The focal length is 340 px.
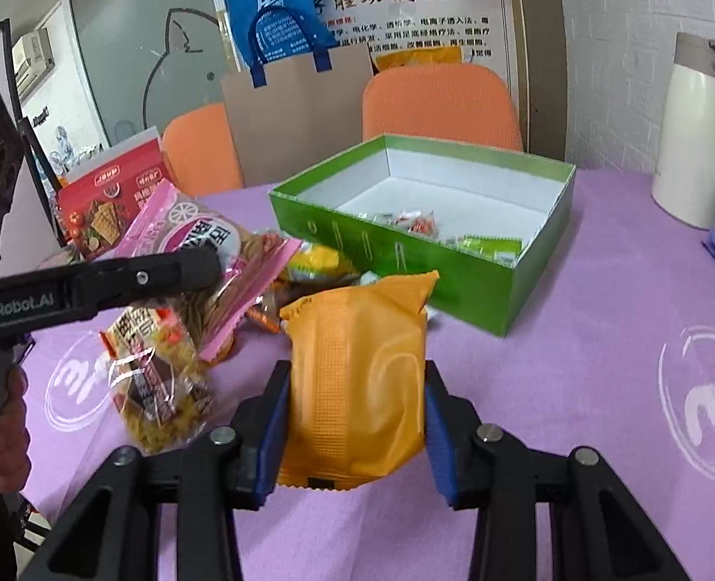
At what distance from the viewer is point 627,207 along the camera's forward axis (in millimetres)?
330

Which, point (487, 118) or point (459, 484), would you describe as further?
point (487, 118)

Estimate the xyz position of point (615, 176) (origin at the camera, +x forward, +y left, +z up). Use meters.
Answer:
(0.395, -0.403, 0.175)

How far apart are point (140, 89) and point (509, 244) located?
150.0cm

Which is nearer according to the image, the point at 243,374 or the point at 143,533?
the point at 143,533

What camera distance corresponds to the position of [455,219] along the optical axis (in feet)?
1.20

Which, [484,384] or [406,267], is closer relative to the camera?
[484,384]

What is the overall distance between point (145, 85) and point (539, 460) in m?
1.57

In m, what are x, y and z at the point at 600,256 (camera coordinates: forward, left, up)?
(0.276, -0.243, 0.032)

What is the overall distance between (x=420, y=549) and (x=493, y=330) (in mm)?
159

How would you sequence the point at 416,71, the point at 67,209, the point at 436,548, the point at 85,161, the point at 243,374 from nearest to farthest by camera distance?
the point at 436,548
the point at 243,374
the point at 67,209
the point at 416,71
the point at 85,161

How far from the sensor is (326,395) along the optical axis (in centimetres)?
9.9

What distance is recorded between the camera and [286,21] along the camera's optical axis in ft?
2.28

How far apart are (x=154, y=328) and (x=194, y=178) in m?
0.84

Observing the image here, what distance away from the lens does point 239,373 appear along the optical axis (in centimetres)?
25.3

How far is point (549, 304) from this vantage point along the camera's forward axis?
0.25m

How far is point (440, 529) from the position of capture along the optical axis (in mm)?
144

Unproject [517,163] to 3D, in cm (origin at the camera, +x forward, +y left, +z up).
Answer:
(33.5, -18.1, 14.3)

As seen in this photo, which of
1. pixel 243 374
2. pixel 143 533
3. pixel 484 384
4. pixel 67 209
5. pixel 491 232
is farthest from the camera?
pixel 67 209

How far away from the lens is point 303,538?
0.496 feet

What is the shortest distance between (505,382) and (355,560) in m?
0.14

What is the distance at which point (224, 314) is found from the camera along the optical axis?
0.547 ft

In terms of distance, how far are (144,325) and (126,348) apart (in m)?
0.03
